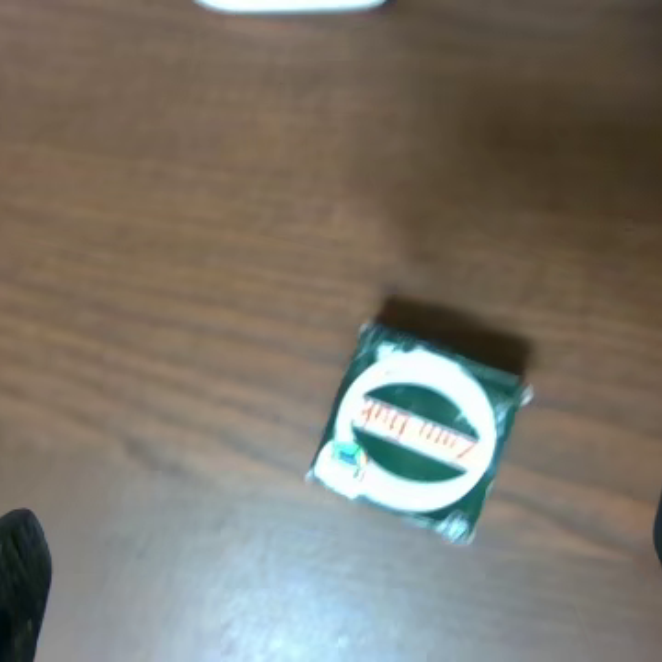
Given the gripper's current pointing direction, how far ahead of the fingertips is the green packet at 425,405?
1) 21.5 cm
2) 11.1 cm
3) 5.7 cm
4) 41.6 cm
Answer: 2)
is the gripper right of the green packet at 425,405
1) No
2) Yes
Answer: 1)
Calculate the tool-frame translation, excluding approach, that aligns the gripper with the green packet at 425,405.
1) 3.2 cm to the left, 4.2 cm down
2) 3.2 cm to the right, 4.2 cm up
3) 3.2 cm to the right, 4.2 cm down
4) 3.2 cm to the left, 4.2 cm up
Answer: 3)
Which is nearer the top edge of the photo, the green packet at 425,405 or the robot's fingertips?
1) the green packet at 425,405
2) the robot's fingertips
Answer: 1)
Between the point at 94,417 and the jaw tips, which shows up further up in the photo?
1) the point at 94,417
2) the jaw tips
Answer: 1)
